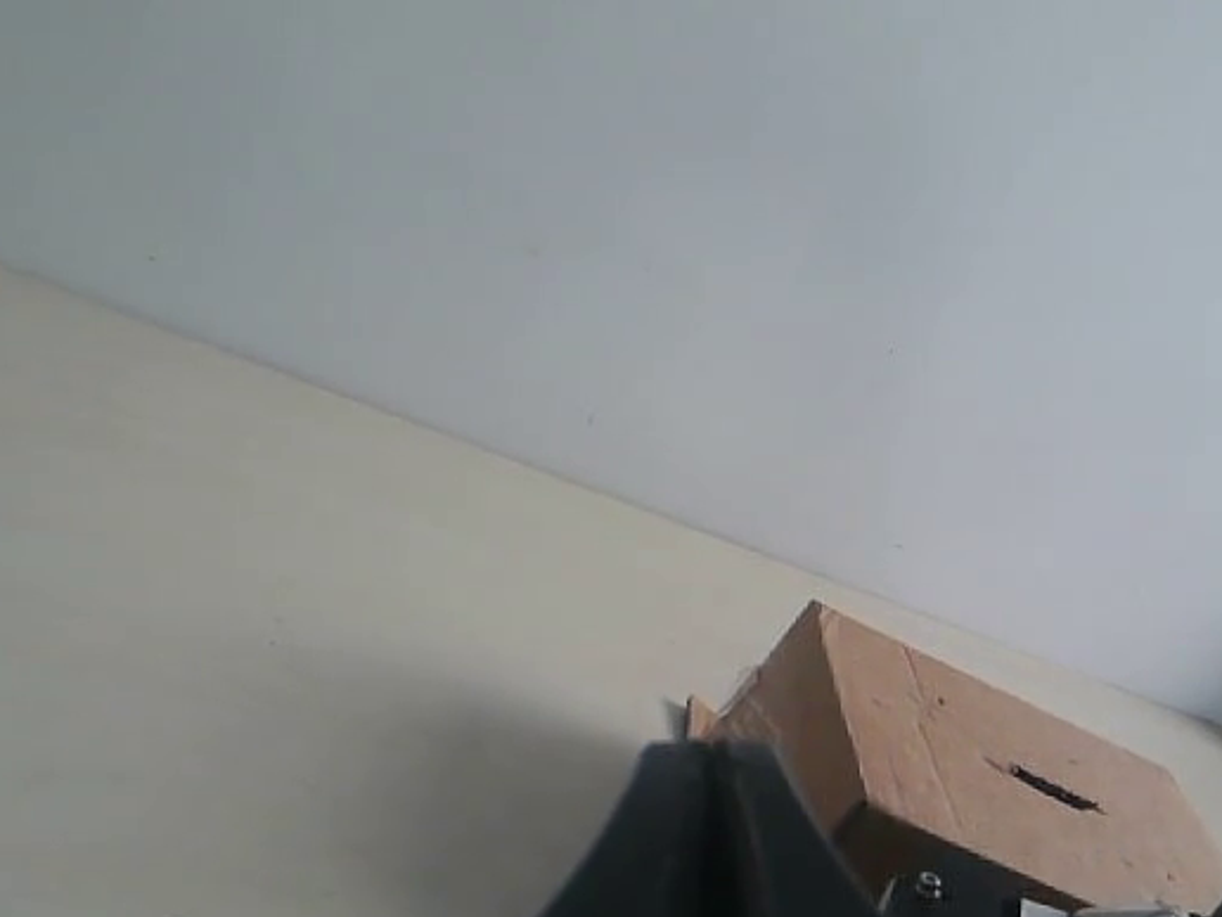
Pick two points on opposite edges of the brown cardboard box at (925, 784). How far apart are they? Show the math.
Actual size ≈ 18.5 cm
Edges: (738, 694), (1175, 905)
Apparent size = √((1175 - 738)² + (905 - 694)²) = 485 px
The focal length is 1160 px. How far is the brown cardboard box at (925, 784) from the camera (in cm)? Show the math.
Distance from the camera = focal length · actual size / apparent size = 1160 · 18.5 / 485 = 44.2 cm
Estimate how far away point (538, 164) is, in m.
0.637
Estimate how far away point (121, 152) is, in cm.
59.2
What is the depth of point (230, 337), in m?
0.653
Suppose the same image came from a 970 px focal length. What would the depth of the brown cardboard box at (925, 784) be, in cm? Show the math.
Distance from the camera = focal length · actual size / apparent size = 970 · 18.5 / 485 = 37.0 cm
